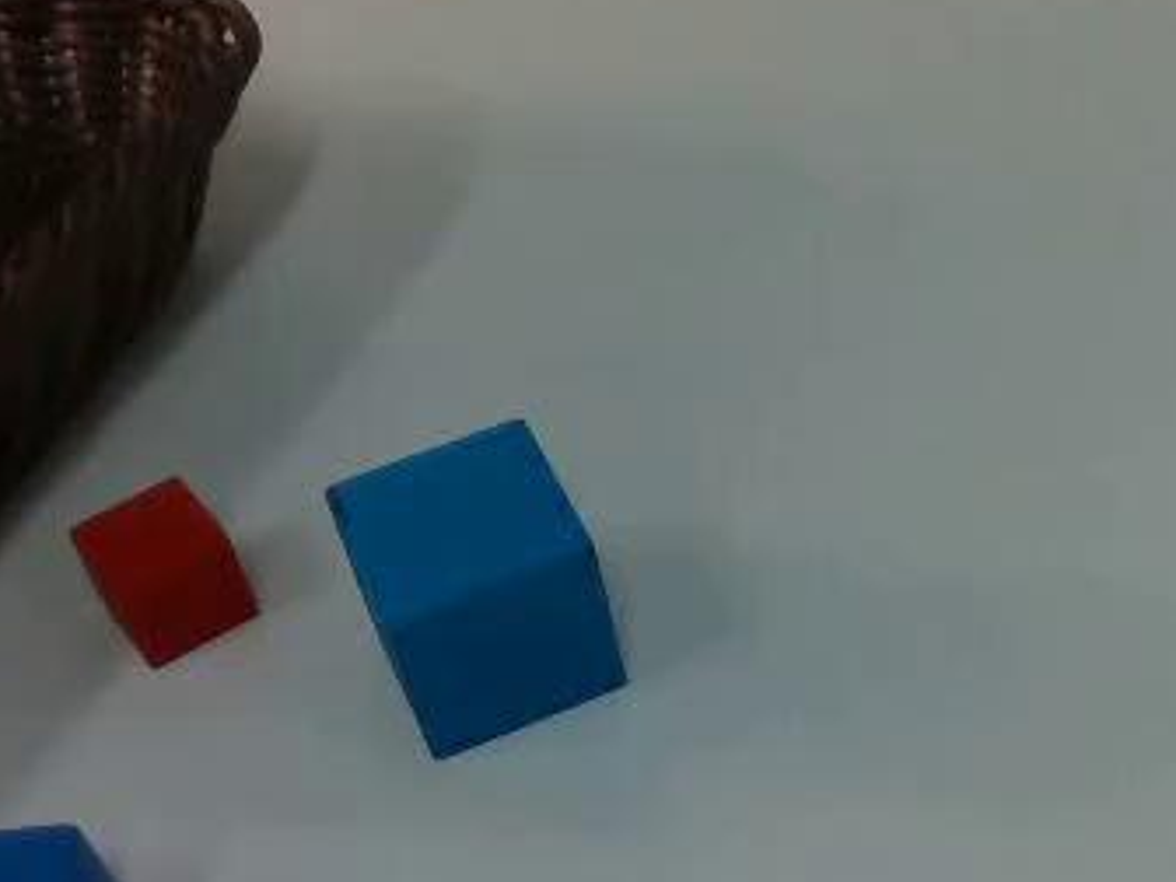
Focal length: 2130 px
**Which item is narrower across in real life, the big blue block at (467,544) or the red block at (155,551)?
(a) the big blue block (b) the red block**
b

**Assuming the camera doesn't move, which way should the red block at (155,551) be pushed sideways so it sits in the horizontal centre of the image?
(a) right (b) left**
a

**Which way must the big blue block at (467,544) move to reach the red block at (155,551), left or right?
(a) left (b) right**
a

